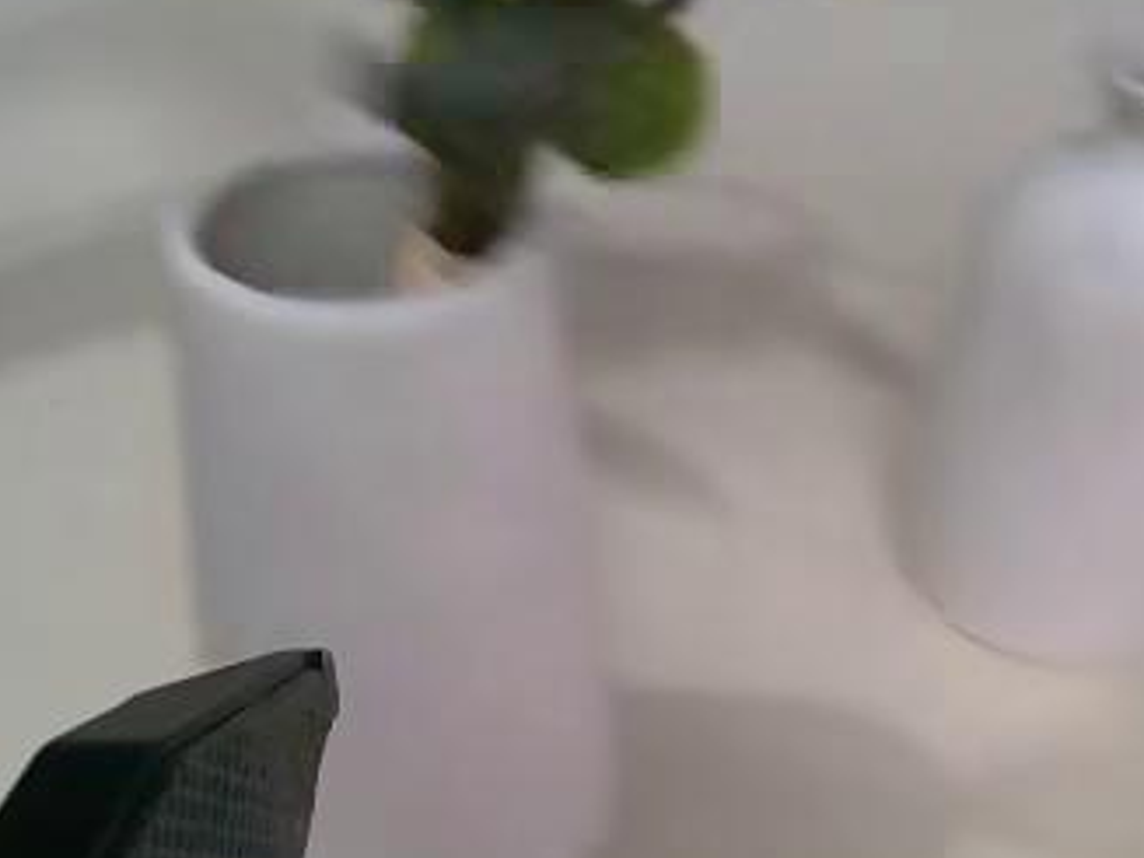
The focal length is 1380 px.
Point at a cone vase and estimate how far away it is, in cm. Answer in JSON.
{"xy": [390, 534], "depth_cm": 19.4}
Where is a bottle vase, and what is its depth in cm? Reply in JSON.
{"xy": [1114, 397], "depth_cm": 27.5}
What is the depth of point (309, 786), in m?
0.100
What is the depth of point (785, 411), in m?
0.385
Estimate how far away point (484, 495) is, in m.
0.198
